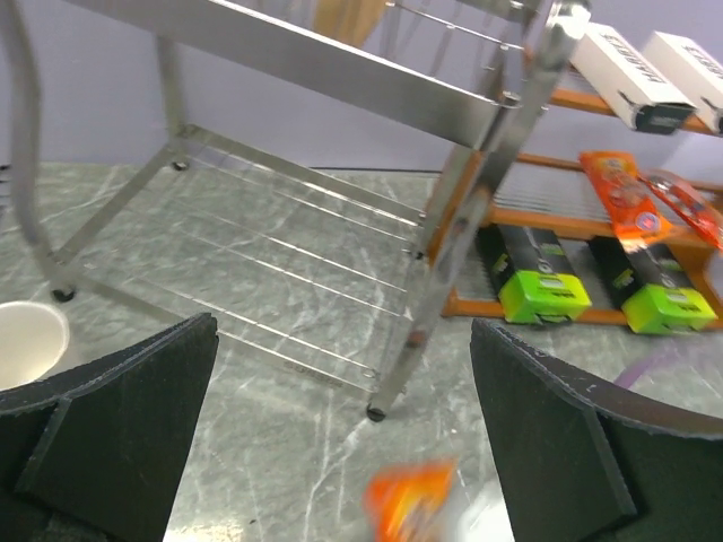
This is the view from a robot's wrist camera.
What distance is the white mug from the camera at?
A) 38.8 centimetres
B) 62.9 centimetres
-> A) 38.8 centimetres
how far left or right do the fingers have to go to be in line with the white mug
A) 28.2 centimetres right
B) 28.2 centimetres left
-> B) 28.2 centimetres left
